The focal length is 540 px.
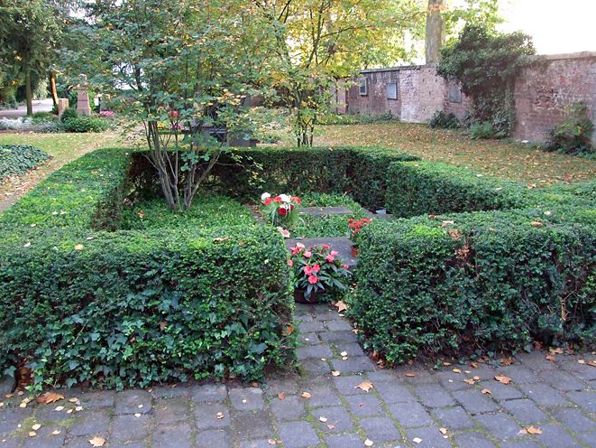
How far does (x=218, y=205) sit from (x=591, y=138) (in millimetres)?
8943

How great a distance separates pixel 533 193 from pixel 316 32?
244 inches

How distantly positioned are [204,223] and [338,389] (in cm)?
384

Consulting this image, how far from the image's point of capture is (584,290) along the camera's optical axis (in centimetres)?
358

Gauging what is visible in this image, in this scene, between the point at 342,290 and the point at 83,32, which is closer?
the point at 342,290

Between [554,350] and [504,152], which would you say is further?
[504,152]

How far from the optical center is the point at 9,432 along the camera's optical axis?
2768 millimetres

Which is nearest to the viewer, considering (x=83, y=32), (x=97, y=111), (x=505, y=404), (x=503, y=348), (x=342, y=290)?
(x=505, y=404)

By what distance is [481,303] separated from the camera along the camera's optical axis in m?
3.44

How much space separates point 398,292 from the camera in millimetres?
3387

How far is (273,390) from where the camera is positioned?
318 centimetres

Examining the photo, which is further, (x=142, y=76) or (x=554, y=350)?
(x=142, y=76)

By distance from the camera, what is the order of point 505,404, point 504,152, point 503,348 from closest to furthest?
point 505,404, point 503,348, point 504,152

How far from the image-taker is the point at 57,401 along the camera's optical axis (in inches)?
120

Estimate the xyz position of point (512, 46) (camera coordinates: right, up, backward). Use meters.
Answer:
(5.91, 4.88, -14.83)

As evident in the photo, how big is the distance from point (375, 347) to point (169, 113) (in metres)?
4.21

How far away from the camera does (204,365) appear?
127 inches

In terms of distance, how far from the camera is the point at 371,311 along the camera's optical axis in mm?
3531

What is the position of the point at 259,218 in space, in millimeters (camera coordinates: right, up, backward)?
(-556, 84, -7653)

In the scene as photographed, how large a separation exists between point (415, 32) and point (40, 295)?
26.1 meters

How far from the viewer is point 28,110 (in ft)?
87.9

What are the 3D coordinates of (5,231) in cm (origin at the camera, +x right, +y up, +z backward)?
(-195, -5, -355)

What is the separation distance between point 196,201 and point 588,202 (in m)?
5.32
